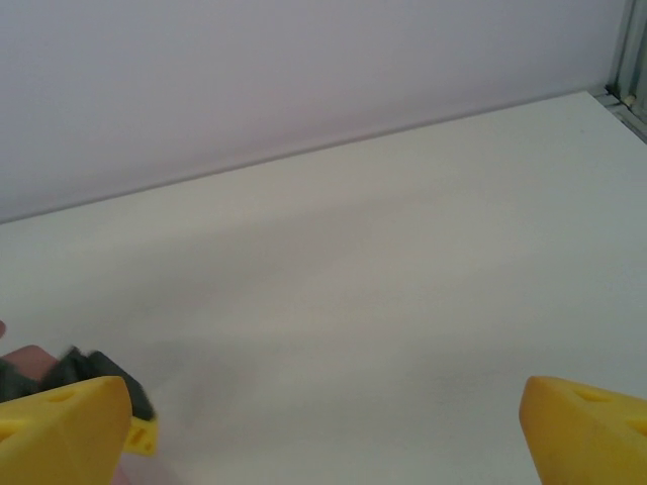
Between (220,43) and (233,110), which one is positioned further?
(233,110)

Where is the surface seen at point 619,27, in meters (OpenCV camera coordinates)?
(0.377, -0.275, 0.503)

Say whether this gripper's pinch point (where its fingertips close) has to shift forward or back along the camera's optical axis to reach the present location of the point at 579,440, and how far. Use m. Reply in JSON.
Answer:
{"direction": "back", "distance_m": 0.020}

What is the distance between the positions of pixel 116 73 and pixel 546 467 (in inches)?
25.60

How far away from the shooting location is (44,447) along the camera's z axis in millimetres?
66

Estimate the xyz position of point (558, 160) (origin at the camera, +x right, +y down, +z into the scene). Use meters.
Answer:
(0.253, -0.089, 0.424)

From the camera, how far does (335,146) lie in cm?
62.6

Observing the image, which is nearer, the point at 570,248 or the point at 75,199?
the point at 570,248

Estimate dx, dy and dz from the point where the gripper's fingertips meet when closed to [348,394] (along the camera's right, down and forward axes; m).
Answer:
(0.017, 0.081, 0.206)

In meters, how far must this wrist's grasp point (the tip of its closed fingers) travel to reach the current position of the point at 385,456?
0.20

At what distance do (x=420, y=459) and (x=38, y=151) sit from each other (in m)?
0.73

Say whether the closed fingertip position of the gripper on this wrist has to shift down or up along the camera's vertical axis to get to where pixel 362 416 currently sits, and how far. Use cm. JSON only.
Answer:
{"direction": "down", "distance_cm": 9.1}

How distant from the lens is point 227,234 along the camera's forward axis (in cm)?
49.0

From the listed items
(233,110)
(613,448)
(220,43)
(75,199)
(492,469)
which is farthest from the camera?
(75,199)

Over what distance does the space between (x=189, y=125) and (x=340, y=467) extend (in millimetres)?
531

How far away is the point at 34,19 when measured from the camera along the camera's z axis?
0.51 m

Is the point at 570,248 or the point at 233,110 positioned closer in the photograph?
the point at 570,248

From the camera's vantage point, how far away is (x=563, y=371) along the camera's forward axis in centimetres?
27.0

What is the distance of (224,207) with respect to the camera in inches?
21.13

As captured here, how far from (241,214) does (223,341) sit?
0.632 ft

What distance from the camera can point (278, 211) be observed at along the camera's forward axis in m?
0.49

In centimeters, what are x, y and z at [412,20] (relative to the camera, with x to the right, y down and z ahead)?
(11.2, -28.3, 50.2)

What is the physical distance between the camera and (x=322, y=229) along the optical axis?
44.6 centimetres

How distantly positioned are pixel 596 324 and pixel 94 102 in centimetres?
67.9

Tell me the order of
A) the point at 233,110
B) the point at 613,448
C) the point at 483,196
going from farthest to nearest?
1. the point at 233,110
2. the point at 483,196
3. the point at 613,448

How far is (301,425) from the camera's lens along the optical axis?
29.2 cm

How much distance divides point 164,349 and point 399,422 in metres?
0.24
